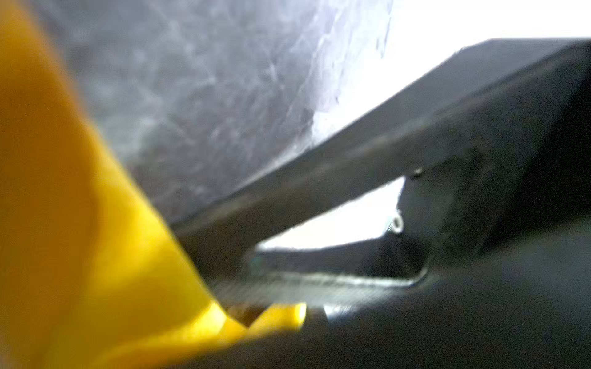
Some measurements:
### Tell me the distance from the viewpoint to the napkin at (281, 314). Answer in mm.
Looking through the camera, the napkin at (281, 314) is about 65mm away.

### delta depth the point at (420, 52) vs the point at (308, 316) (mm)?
The extra depth of the point at (420, 52) over the point at (308, 316) is 57mm.

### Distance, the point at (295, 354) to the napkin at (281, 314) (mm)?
The 3D distance between the point at (295, 354) and the napkin at (281, 314) comes to 43mm.

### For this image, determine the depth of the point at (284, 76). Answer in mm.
The photo places the point at (284, 76) at a depth of 48mm.

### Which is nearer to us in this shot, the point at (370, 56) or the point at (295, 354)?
Of the point at (295, 354) and the point at (370, 56), the one nearer the lens is the point at (295, 354).

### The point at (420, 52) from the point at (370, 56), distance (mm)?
The distance of the point at (420, 52) from the point at (370, 56) is about 78mm.

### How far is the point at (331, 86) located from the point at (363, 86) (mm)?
The vector from the point at (331, 86) to the point at (363, 86) has a length of 24mm.

